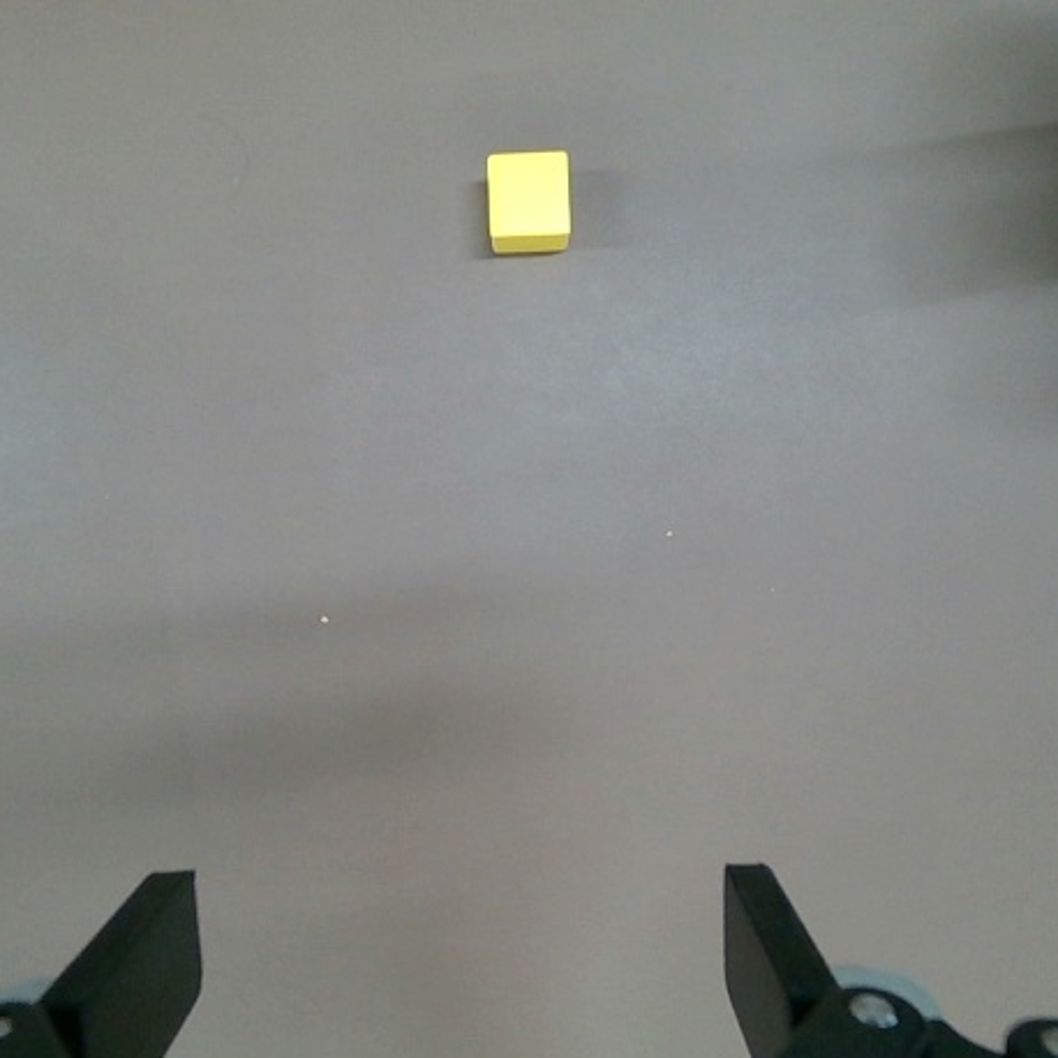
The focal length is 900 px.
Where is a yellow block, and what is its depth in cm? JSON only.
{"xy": [527, 183], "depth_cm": 54.4}
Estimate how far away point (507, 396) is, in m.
0.605
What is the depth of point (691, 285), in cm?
59.5
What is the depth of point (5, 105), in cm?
58.4
